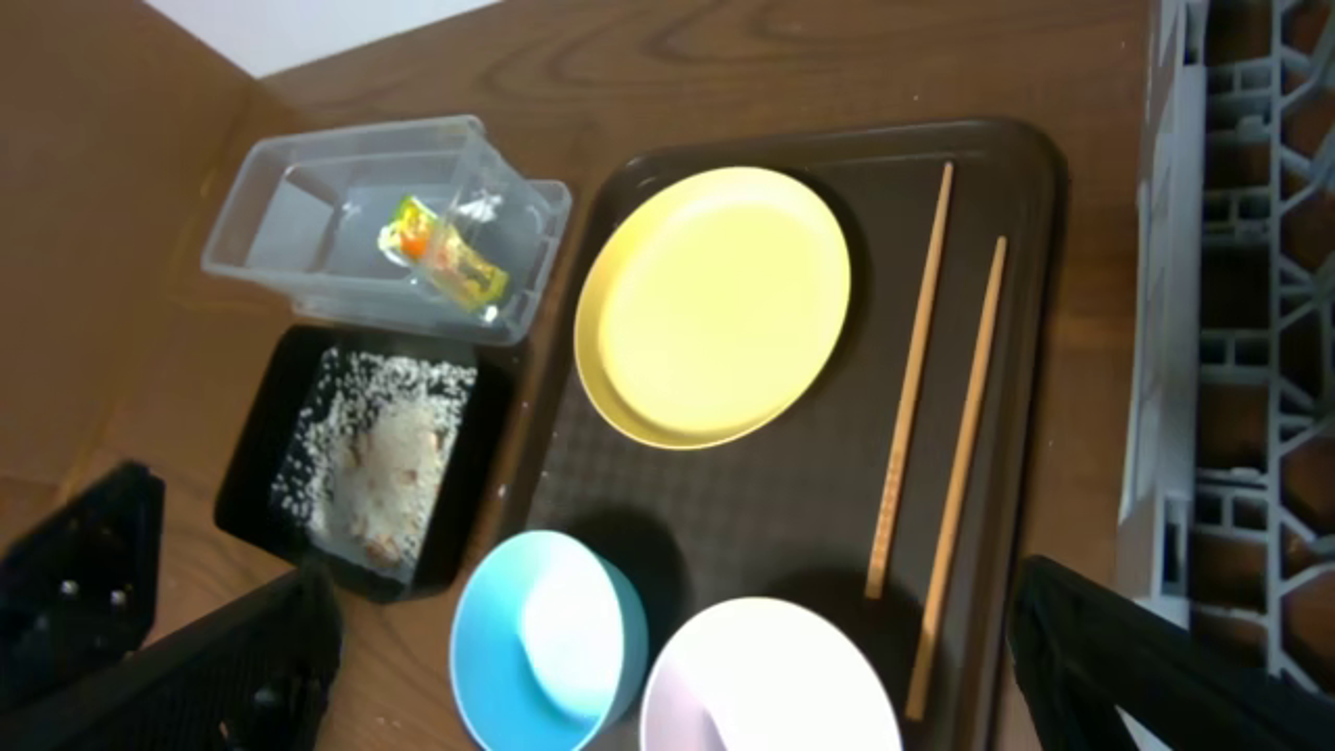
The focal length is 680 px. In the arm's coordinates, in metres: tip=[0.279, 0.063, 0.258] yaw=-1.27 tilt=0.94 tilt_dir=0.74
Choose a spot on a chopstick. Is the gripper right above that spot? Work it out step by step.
Chopstick: at (920, 681)
Going straight down, the gripper lands at: (955, 642)
Offset right in the image: about -0.016 m
Offset up in the image: about -0.016 m
Image right, in the arm's axes = (cos(yaw), sin(yaw)) = (cos(-1.27), sin(-1.27)) = (0.296, -0.955)
Image up, in the arm's axes = (-sin(yaw), cos(yaw)) = (0.955, 0.296)
Move = offset right * image right + offset up * image up = -0.016 * (0.296, -0.955) + (-0.016) * (0.955, 0.296) = (-0.020, 0.011) m
Target = tip + move = (0.279, 0.063) + (-0.020, 0.011) = (0.259, 0.074) m
Distance to move = sqrt((-0.020)^2 + 0.011^2) = 0.023 m
Lined up (within 0.02 m)? 0.023 >= 0.02, so no
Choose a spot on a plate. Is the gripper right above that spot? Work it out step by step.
Plate: at (712, 311)
Going straight down, the gripper lands at: (955, 642)
Offset right in the image: about -0.115 m
Offset up in the image: about 0.193 m
Image right, in the arm's axes = (cos(yaw), sin(yaw)) = (cos(-1.27), sin(-1.27)) = (0.296, -0.955)
Image up, in the arm's axes = (-sin(yaw), cos(yaw)) = (0.955, 0.296)
Move = offset right * image right + offset up * image up = -0.115 * (0.296, -0.955) + 0.193 * (0.955, 0.296) = (0.150, 0.167) m
Target = tip + move = (0.279, 0.063) + (0.150, 0.167) = (0.429, 0.230) m
Distance to move = sqrt(0.150^2 + 0.167^2) = 0.224 m
Lined up (within 0.02 m)? 0.224 >= 0.02, so no
